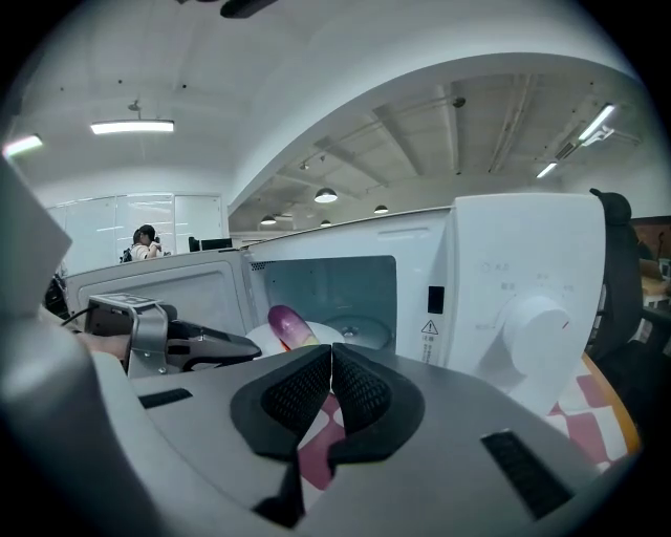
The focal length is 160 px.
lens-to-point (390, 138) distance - 3.1 metres
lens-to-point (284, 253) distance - 0.2 metres
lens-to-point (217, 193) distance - 2.7 metres
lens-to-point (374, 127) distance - 2.7 metres
